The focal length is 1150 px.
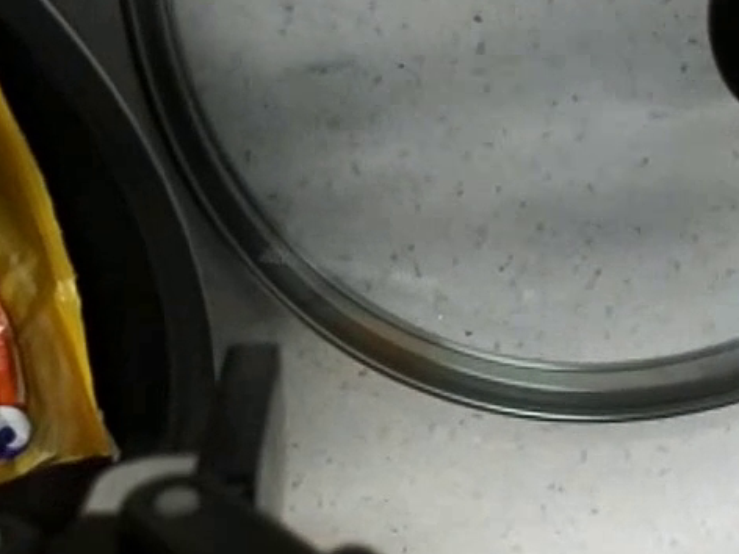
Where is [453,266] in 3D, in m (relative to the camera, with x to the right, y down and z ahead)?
(0.023, -0.003, 0.311)

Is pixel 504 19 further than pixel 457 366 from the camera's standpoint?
No

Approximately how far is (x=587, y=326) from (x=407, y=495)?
0.246 feet

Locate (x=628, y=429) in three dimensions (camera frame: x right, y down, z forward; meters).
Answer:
(0.079, 0.047, 0.351)

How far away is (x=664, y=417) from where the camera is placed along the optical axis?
33.2cm

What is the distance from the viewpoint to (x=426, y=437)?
13.30 inches

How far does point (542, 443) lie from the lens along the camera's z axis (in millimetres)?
347

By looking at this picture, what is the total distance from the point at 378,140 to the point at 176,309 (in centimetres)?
7.8

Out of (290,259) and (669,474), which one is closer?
(290,259)

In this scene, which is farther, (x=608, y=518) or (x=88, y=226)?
(x=608, y=518)

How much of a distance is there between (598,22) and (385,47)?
0.177 feet

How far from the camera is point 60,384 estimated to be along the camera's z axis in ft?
0.859

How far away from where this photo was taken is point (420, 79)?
0.283m

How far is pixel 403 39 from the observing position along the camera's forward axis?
277 millimetres

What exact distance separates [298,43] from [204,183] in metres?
0.041

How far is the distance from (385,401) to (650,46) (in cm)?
12.2

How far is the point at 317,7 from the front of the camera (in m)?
0.270

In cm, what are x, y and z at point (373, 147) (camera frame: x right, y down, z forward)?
(0.1, -3.3, 28.9)

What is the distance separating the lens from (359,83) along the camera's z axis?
28.1 centimetres

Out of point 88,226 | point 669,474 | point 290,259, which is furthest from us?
point 669,474

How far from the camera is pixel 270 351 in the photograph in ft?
0.501

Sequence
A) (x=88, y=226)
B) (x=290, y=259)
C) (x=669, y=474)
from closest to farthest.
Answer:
(x=88, y=226) → (x=290, y=259) → (x=669, y=474)

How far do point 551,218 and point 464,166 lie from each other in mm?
30
